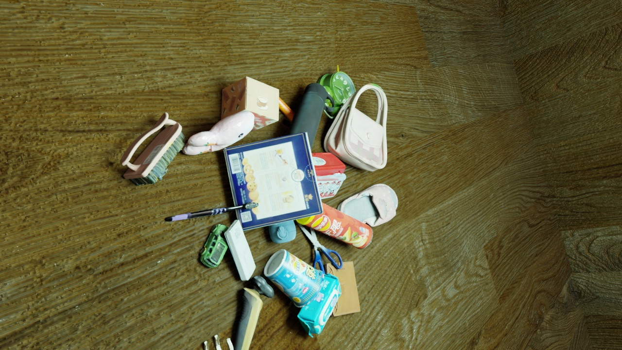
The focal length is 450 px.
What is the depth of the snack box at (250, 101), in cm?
99.3
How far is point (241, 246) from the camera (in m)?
0.911
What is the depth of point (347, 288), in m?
1.119
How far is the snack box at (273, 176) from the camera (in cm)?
95.9
